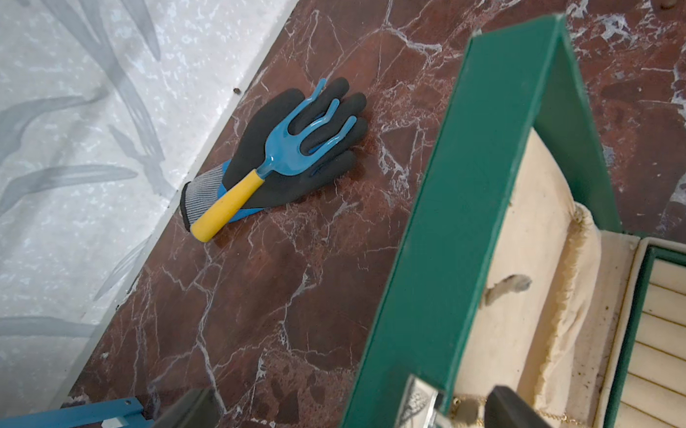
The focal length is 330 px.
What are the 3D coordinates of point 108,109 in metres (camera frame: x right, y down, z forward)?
(-0.266, -0.111, 0.378)

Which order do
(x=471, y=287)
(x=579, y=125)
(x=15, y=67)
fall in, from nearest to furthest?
(x=471, y=287)
(x=579, y=125)
(x=15, y=67)

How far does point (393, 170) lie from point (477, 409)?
25.6cm

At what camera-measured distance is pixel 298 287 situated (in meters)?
0.337

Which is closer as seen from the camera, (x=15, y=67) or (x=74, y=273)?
(x=15, y=67)

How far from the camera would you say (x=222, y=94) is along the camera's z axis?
0.475 metres

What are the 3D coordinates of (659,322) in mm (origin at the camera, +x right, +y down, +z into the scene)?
(179, 58, 182)

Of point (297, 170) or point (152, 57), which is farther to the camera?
point (152, 57)

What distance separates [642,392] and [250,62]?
0.517 meters

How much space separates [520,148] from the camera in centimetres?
8.6

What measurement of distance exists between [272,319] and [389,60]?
0.973ft

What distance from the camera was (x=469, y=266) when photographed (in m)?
0.083

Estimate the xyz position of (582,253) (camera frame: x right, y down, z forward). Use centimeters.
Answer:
(12.6, 2.0, 17.1)

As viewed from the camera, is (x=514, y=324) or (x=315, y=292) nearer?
(x=514, y=324)

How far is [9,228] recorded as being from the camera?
347 millimetres

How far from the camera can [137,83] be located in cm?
38.9

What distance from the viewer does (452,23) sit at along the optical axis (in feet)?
1.180

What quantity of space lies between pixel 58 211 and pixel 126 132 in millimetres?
111

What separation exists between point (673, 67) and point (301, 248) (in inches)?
14.01

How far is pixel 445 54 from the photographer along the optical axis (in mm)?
351

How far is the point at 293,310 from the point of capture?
332mm

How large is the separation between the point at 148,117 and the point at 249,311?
0.853 ft

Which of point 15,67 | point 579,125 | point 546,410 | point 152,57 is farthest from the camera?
point 152,57
